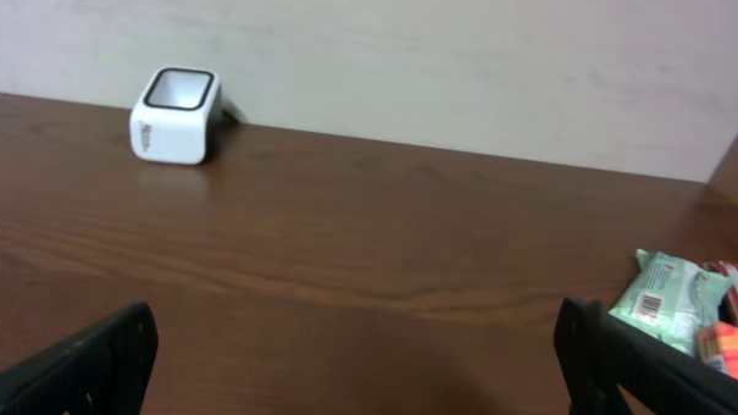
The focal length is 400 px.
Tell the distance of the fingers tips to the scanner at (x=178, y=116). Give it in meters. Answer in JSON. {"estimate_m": 0.418}
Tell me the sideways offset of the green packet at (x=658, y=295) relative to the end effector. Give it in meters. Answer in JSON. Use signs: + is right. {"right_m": 0.263}
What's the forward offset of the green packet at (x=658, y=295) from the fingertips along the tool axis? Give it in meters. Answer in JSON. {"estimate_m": 0.199}
